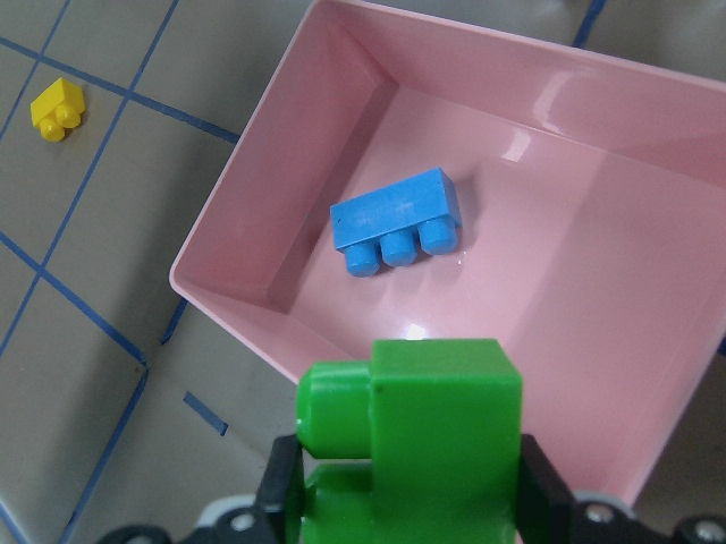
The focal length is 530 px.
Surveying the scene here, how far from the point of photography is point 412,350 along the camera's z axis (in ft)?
0.492

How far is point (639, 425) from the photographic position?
0.319 meters

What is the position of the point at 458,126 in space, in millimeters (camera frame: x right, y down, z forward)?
(75, -117, 418)

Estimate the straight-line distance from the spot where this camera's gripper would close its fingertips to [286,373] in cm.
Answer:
17.0

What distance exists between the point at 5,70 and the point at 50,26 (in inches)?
4.35

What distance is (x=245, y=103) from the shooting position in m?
0.545

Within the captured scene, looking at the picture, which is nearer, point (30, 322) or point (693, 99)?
point (693, 99)

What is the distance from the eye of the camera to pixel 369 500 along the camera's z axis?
0.139 m

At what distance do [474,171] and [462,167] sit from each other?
1.1 cm

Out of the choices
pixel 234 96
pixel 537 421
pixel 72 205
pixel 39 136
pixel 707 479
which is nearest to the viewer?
pixel 707 479

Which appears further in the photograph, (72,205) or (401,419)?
(72,205)

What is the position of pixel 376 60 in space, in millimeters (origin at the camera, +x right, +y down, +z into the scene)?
(9, -173, 426)

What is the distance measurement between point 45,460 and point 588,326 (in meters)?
0.560

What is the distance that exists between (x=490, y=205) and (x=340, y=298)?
14.2cm

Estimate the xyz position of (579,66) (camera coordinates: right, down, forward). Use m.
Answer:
(0.117, -0.113, 0.286)

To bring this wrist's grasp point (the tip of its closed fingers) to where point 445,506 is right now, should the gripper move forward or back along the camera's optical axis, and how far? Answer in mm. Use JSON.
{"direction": "back", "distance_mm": 26}

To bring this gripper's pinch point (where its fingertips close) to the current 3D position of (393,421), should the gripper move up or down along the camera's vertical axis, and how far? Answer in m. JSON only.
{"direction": "up", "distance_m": 0.021}

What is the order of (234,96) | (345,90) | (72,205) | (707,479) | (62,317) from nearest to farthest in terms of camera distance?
(707,479) → (345,90) → (234,96) → (62,317) → (72,205)

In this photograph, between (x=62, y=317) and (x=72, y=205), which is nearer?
(x=62, y=317)

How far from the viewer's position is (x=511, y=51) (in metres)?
0.308

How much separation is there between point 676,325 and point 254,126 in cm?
31.2

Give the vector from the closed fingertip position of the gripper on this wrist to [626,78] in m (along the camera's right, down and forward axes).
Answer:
(0.125, -0.160, 0.113)

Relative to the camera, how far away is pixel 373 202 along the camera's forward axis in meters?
0.392

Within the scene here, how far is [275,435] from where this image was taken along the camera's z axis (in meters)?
0.442

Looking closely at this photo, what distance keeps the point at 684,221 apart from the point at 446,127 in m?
0.185

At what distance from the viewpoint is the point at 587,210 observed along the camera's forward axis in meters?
0.361

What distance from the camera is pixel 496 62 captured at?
328 mm
